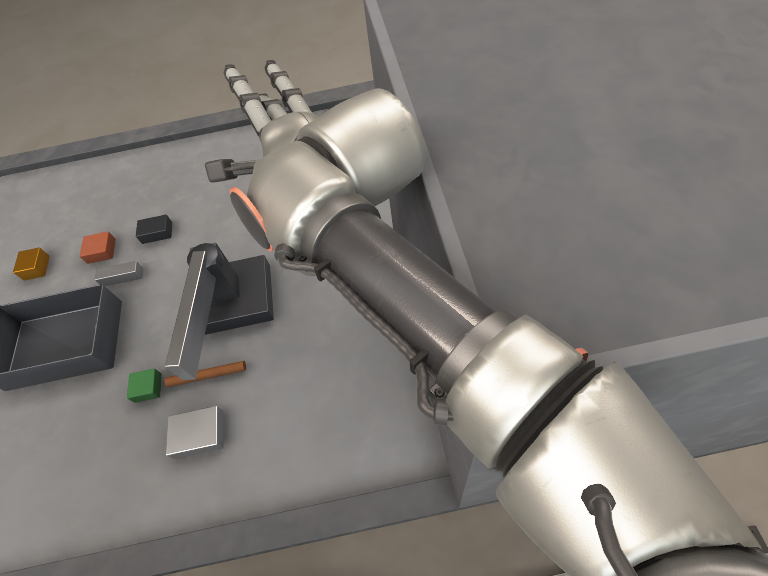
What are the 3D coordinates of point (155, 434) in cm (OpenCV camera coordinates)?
(-41.4, 26.6, 85.9)

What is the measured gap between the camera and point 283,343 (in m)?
0.930

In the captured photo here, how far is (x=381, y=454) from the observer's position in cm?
80.2

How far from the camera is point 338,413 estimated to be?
0.846 metres

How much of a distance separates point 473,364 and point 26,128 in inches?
137.45

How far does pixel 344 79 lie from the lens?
2736 mm

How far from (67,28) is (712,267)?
431.7cm

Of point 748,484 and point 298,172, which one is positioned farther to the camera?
point 748,484

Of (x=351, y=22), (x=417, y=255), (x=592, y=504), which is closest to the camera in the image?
(x=592, y=504)

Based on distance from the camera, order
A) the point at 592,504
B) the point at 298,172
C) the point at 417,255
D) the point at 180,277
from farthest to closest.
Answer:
the point at 180,277 → the point at 298,172 → the point at 417,255 → the point at 592,504

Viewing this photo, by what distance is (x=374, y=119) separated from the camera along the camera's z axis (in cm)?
32.6

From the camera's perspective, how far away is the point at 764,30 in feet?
1.405

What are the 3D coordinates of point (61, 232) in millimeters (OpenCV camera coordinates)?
(-779, -134, 1145)

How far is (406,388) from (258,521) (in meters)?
0.322

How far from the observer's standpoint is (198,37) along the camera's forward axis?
3.125 m

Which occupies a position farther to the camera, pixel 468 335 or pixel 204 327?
pixel 204 327

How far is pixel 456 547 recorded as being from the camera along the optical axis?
1.460 m

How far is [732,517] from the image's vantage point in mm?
179

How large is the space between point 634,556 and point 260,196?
26.6 cm

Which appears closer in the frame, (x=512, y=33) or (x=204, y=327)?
(x=512, y=33)

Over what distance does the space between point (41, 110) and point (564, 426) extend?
11.864ft

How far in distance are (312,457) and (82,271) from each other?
2.303 feet

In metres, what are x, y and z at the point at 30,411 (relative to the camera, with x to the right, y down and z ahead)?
(-0.677, 0.236, 0.907)
